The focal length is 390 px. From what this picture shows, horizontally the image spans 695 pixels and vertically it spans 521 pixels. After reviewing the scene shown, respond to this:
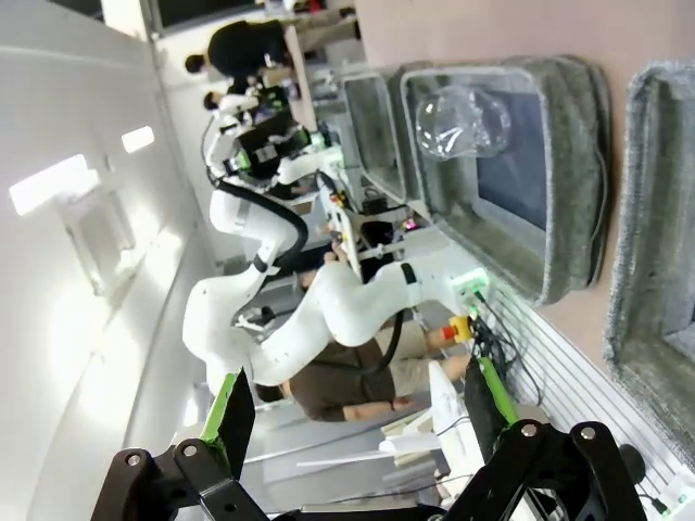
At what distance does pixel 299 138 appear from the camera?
25.02 inches

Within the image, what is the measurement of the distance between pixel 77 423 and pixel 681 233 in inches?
99.80

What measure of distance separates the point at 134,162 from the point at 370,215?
2860mm

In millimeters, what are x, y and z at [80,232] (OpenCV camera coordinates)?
(-1892, -270, 2406)

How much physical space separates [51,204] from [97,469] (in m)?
1.685

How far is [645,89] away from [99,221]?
334.3 cm

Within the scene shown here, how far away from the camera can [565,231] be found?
30.3cm

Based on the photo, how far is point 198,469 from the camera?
0.299 feet

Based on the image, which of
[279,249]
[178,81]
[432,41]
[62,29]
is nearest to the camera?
[432,41]

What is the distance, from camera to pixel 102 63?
313.7cm

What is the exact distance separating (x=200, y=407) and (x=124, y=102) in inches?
136.32

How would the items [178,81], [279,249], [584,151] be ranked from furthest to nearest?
[178,81] → [279,249] → [584,151]

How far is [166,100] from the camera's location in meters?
5.263

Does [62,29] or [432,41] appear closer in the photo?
[432,41]

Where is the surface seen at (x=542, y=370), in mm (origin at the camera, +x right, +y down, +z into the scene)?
(418, 212, 752)

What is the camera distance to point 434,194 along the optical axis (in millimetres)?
562

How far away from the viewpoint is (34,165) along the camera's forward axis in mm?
1923

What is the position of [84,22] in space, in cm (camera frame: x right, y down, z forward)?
(-253.1, -241.1, 268.8)

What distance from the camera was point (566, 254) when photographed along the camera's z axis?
0.314 meters

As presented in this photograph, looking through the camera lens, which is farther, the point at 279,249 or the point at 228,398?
the point at 279,249

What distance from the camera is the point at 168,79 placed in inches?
202.39

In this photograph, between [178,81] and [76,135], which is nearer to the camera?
[76,135]

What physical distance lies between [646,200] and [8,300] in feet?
7.603
